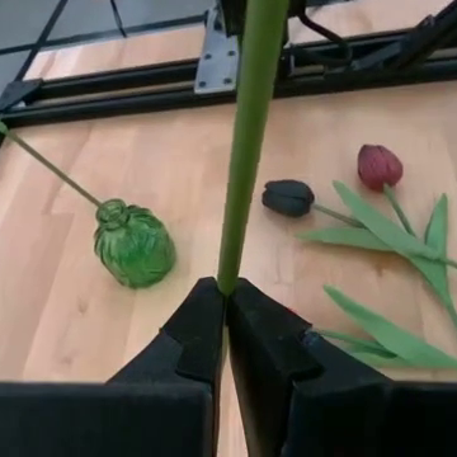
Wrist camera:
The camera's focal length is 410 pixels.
Could a hand that only just wraps around the near-black tulip at (287, 198) manage to wrap around the green vase?
Options: yes | no
no
If the arm's fingers were set just wide enough for the green vase, would they be too wide for the near-black tulip at (287, 198)?
Options: no | yes
yes
Of the right or left border of the picture, which does the maroon tulip at (380, 169) sit away from?
Options: right | left
left
Rotating the image by a half turn, which half holds the maroon tulip at (380, 169), left or right?
Options: left | right
left
If the arm must grab whichever item is horizontally nearer the left edge of the image, which does it take, the near-black tulip at (287, 198) or the green vase?
Options: the green vase | the near-black tulip
the green vase
Would turning the camera left swing it away from or toward the green vase?
Options: toward | away from
toward
